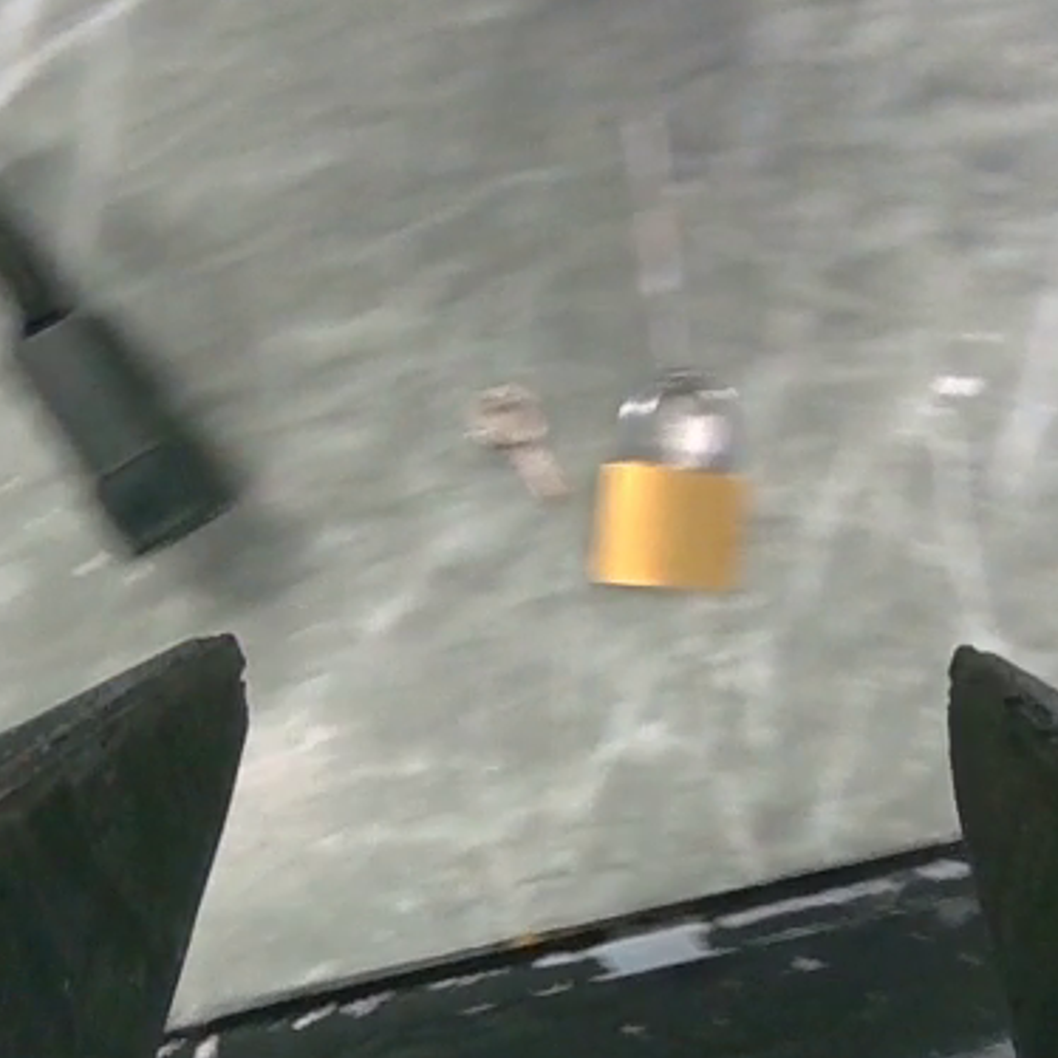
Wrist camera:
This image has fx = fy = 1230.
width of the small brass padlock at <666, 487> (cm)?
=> 3.8 centimetres.
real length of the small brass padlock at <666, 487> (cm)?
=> 5.7 centimetres.
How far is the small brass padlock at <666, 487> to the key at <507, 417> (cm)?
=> 4.5 centimetres.
